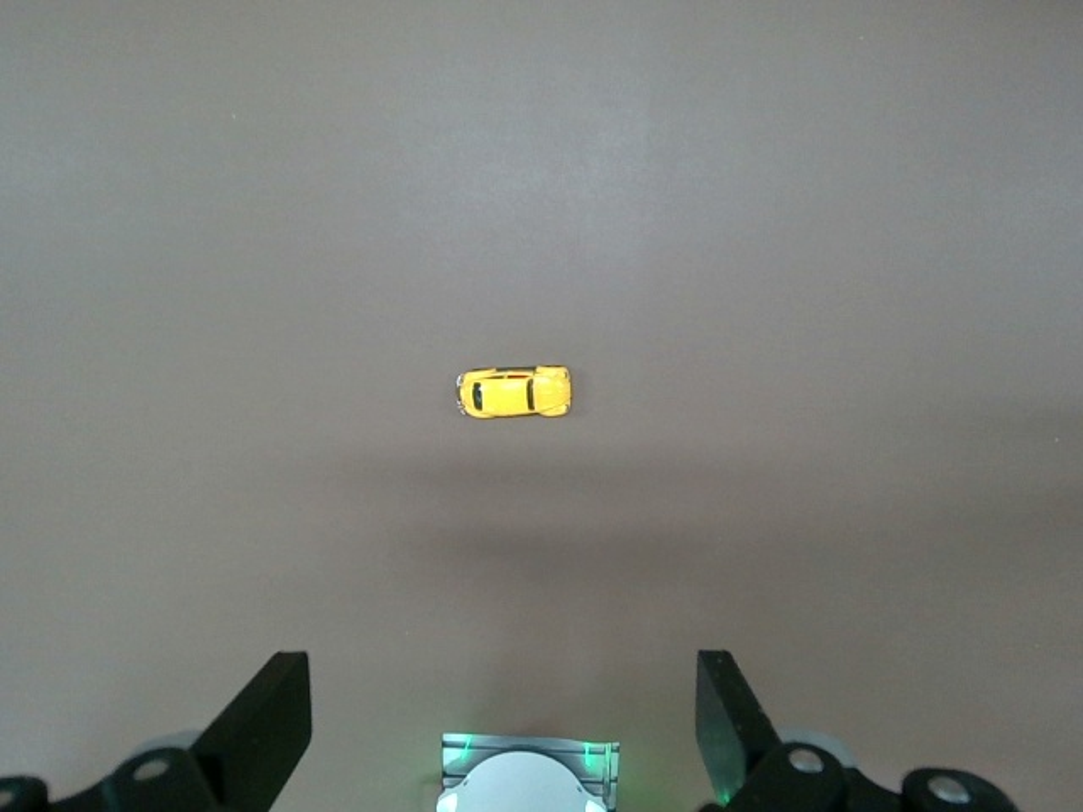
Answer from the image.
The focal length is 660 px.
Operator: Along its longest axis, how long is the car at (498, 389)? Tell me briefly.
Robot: Estimated 10.7cm.
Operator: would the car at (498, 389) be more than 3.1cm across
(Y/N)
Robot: Y
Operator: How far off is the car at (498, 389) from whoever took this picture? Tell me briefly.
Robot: About 61.1cm from the camera.
